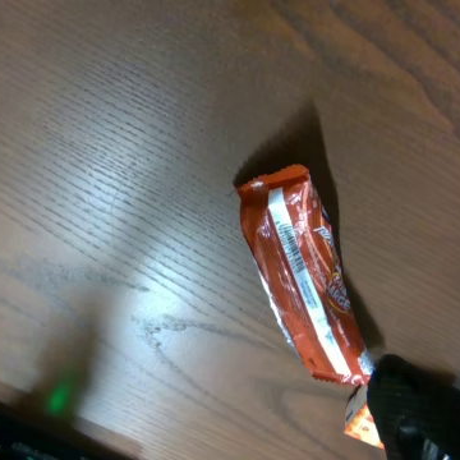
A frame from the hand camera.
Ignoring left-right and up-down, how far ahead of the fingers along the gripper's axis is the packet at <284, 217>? Approximately 142 mm.
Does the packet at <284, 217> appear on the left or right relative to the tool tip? Right.
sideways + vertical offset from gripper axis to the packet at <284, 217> 65 mm right and 24 mm down.
